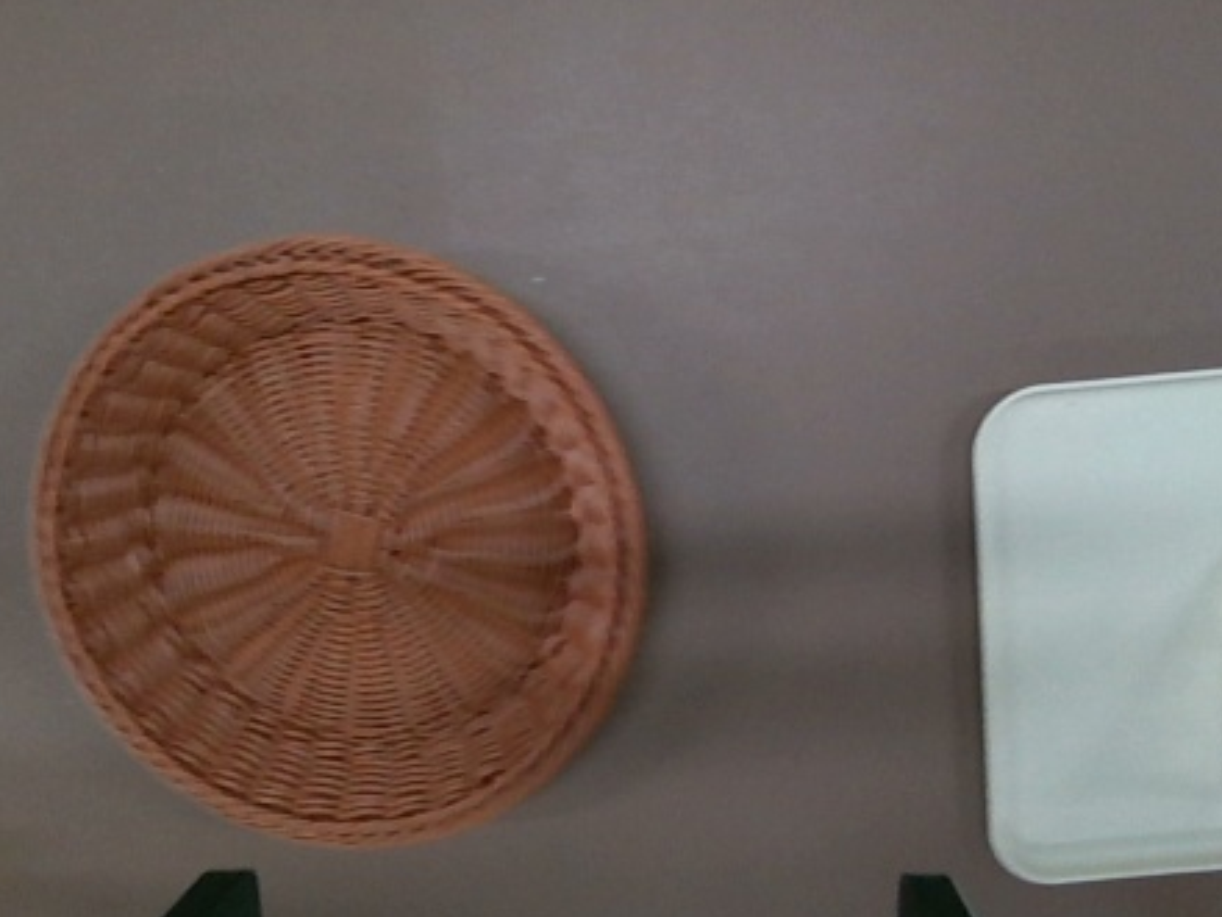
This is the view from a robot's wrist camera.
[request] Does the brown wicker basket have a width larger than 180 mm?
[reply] Yes.
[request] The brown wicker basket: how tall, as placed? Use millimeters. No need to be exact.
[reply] 58
